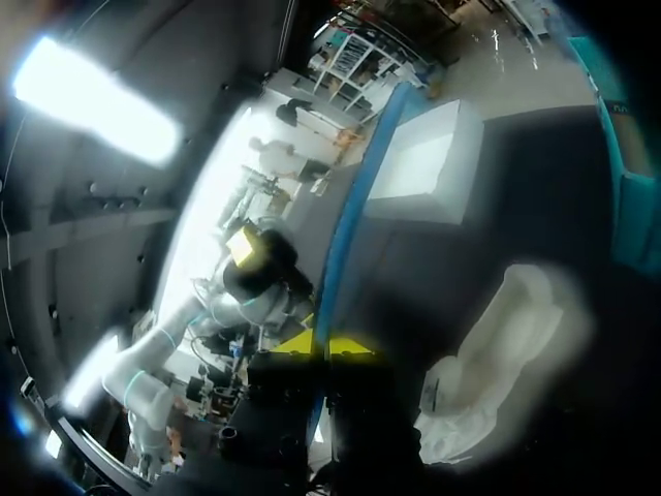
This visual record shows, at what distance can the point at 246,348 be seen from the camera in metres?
1.901

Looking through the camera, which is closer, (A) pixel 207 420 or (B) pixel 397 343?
(B) pixel 397 343

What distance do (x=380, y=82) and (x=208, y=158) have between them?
11.581ft

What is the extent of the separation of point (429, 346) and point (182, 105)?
4.425 metres

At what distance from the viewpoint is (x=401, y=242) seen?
523 millimetres

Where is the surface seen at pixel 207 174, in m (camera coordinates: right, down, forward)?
(-2.330, -1.526, 3.726)

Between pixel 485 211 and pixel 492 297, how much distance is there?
0.162 meters

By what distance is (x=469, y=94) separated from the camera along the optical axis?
148.8 centimetres

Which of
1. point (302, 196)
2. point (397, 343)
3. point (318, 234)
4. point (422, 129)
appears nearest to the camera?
point (397, 343)

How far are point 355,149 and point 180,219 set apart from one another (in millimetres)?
3888

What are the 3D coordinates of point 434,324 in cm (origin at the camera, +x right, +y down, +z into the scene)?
(19.3, 13.0, 33.1)

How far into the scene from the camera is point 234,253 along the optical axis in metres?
0.188

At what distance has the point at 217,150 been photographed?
12.212 feet

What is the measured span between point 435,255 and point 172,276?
14.983ft

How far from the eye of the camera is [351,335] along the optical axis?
0.537m

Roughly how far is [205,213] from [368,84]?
12.723ft

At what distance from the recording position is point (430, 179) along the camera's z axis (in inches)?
13.89

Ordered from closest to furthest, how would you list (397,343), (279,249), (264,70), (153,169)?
(279,249), (397,343), (153,169), (264,70)

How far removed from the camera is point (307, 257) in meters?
1.184

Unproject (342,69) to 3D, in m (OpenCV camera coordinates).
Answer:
(0.325, -3.169, 2.846)

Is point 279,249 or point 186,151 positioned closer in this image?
point 279,249

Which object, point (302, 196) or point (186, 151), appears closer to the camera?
point (302, 196)

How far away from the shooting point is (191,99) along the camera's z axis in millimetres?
2710
